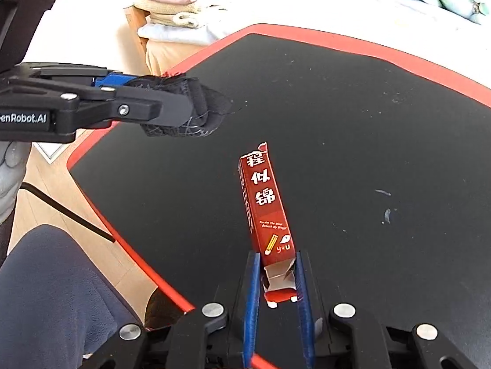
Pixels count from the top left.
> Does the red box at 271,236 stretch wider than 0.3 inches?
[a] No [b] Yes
[b] Yes
